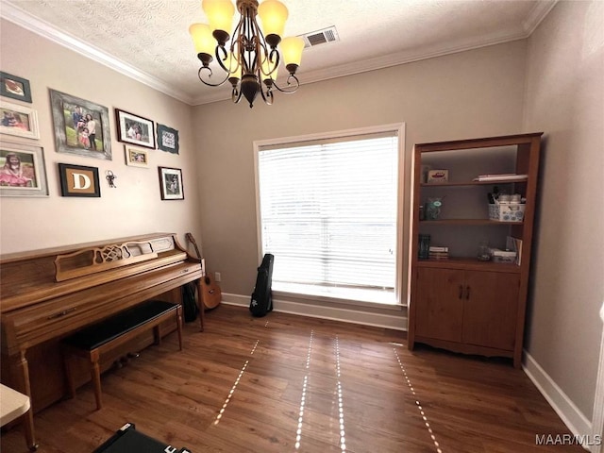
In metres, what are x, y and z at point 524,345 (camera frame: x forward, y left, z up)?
(1.88, -1.76, -0.95)

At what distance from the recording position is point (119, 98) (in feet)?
7.33

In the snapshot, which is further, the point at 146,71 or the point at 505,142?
the point at 146,71

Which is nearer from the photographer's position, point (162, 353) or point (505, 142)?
point (505, 142)

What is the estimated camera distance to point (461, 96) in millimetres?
2074

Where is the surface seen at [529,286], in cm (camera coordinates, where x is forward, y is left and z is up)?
(184, -177, -47)

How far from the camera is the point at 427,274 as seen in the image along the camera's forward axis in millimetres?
2012

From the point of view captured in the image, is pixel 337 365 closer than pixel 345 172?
Yes

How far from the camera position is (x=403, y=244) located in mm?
2350

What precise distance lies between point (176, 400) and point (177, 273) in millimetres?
968

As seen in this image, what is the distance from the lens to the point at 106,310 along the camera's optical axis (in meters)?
1.59

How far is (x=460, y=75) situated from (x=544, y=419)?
8.33 ft

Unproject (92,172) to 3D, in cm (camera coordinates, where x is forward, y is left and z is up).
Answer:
(203, 178, 46)

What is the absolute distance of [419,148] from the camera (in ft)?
6.34

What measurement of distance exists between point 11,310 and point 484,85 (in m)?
3.58

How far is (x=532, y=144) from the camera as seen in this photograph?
167cm

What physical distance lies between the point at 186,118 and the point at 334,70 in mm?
1877

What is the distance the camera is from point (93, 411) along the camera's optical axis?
1555mm

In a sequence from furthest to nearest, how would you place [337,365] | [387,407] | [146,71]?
1. [146,71]
2. [337,365]
3. [387,407]

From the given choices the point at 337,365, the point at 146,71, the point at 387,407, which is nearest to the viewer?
the point at 387,407

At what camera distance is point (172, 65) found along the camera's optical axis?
7.54 feet

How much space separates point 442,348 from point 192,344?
2.28 metres

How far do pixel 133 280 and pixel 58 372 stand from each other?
2.35 ft
